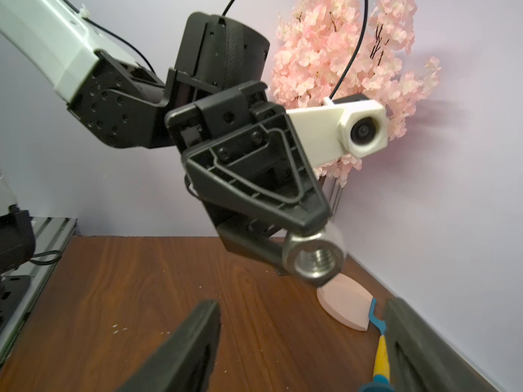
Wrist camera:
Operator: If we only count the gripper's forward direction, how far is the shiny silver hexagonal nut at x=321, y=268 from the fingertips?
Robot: Approx. 0.8 inches.
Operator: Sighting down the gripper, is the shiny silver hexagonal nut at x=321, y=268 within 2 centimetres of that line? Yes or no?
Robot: Yes.
